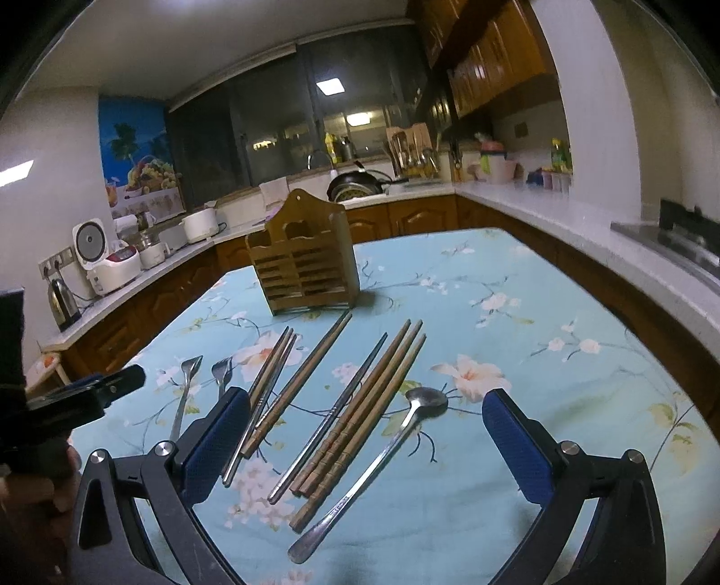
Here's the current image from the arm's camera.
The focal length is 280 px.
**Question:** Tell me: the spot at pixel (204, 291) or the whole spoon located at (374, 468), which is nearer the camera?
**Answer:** the whole spoon located at (374, 468)

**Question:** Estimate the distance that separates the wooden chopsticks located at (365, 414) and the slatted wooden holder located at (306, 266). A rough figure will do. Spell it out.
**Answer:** twenty-four centimetres

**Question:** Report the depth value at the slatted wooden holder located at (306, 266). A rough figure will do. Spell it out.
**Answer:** thirty-nine centimetres

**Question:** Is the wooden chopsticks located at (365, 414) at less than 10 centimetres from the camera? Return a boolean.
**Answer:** false

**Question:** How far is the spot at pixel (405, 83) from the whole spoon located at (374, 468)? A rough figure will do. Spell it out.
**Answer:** two hundred twenty-six centimetres

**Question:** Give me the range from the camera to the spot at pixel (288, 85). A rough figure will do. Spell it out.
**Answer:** one hundred fifty-eight centimetres

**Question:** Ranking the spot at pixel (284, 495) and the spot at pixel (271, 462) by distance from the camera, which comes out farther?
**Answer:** the spot at pixel (271, 462)

